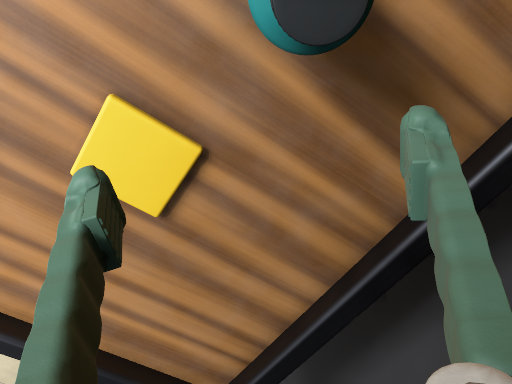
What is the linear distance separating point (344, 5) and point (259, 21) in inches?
1.85

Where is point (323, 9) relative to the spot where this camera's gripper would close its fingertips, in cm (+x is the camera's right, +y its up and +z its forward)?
(3.1, 7.1, 0.2)

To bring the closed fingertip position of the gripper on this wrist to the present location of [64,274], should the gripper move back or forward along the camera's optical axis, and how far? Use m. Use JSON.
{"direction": "back", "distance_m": 0.057}

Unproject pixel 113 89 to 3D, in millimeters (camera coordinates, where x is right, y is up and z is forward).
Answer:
(-118, 85, 328)

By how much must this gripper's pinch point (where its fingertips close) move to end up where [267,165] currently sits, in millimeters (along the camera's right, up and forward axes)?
(11, 14, 191)

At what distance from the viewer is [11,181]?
37.3cm

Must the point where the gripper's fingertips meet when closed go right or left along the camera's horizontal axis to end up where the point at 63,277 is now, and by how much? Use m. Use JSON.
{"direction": "left", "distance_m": 0.056}

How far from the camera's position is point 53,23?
0.30 meters

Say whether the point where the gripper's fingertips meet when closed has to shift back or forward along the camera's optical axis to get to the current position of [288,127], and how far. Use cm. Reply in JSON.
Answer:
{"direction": "forward", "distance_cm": 17.2}

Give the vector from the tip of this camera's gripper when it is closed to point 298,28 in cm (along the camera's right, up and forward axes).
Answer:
(2.0, 6.5, 0.6)

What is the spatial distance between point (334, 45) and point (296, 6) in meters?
0.04

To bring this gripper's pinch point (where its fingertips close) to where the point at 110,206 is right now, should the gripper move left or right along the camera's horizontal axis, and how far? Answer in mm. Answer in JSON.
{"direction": "left", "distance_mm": 61}

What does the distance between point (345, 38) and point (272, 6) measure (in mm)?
49

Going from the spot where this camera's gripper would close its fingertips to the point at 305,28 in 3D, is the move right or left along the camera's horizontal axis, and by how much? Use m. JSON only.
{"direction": "right", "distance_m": 0.023}

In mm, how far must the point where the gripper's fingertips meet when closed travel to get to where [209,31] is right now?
175

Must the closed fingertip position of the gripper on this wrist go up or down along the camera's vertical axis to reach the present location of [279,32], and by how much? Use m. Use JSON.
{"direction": "up", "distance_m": 0.072}

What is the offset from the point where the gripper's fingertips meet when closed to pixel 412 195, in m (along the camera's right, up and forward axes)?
(0.056, -0.012, -0.037)

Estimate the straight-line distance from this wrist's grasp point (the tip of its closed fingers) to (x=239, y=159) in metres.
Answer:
0.19

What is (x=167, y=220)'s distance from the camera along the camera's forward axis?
39.9 cm

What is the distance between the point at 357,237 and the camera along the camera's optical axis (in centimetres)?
41.4
